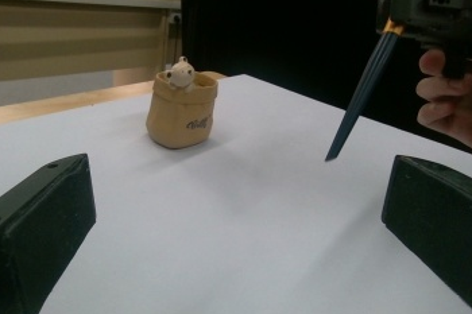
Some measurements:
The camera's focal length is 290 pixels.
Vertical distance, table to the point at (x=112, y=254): 0.0 centimetres
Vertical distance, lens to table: 18.4 centimetres
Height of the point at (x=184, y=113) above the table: 4.7 centimetres
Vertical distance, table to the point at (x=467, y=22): 18.3 centimetres
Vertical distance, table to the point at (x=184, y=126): 3.1 centimetres
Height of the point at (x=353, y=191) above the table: 0.0 centimetres
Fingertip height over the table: 12.5 centimetres
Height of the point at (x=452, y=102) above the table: 12.2 centimetres
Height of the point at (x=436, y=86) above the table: 13.2 centimetres
